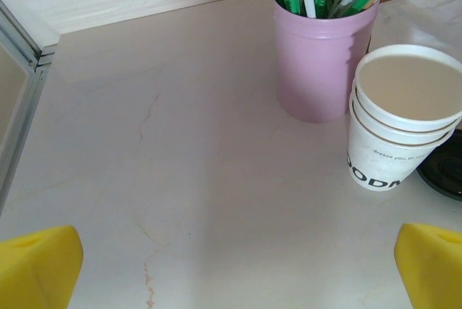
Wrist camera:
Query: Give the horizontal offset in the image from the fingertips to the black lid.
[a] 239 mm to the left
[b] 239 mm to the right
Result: b
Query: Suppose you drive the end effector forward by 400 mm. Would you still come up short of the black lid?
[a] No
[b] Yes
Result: a
